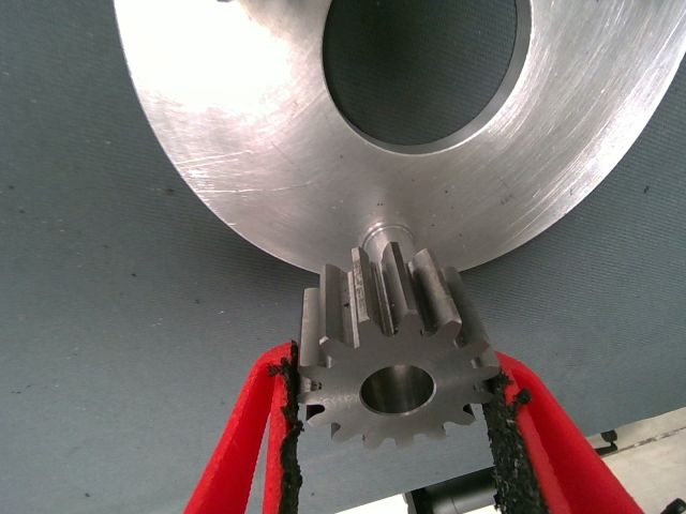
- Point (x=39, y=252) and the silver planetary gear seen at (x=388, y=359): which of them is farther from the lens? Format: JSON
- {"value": "point (x=39, y=252)"}
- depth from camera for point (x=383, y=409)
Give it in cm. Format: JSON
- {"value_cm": 9.0}
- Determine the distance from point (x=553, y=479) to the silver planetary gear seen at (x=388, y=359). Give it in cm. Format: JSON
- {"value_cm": 3.3}
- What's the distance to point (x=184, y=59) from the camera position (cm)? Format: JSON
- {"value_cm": 9.0}
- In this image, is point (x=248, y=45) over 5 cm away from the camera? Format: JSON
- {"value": true}
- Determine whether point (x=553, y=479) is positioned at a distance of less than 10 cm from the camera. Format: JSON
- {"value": true}
